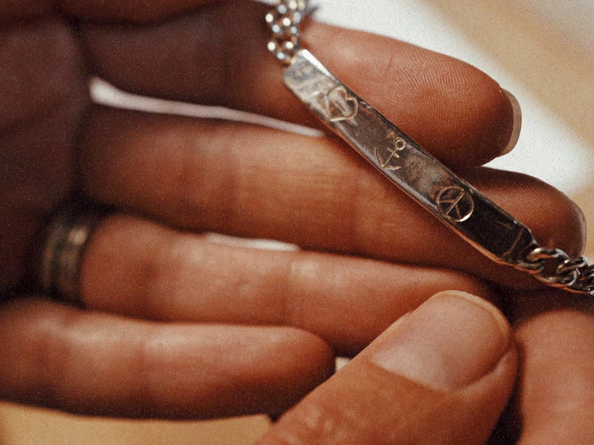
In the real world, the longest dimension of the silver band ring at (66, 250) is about 1.9 cm.
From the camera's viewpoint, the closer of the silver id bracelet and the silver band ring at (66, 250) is the silver id bracelet.
